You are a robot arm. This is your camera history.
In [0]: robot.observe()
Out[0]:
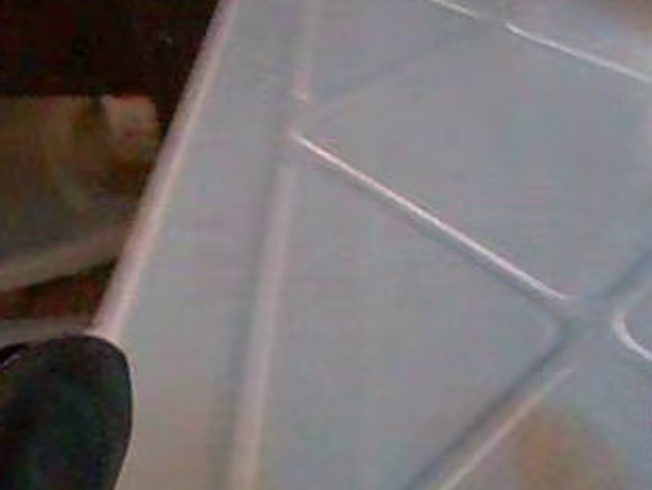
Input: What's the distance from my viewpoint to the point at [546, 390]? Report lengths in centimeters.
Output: Roughly 14.8 centimetres.
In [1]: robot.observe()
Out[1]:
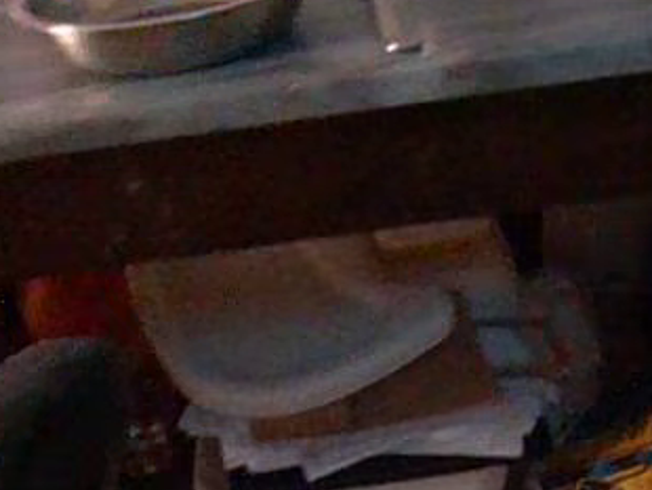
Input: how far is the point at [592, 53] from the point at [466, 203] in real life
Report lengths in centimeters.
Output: Roughly 8.7 centimetres.
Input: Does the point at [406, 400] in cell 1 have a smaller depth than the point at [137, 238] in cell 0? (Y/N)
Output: N.
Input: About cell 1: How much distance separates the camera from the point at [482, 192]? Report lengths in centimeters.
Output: Roughly 41.3 centimetres.
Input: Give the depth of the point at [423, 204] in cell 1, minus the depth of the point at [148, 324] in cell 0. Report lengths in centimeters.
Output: 24.8 centimetres.
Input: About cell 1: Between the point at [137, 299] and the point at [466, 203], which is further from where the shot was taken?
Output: The point at [137, 299].
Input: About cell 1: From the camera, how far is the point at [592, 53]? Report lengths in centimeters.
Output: Roughly 39.2 centimetres.
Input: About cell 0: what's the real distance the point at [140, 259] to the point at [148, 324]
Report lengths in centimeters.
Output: Roughly 2.2 centimetres.
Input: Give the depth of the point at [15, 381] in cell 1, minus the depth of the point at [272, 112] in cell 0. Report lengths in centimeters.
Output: -15.4 centimetres.
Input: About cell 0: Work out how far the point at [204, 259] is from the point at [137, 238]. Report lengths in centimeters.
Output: Roughly 1.8 centimetres.
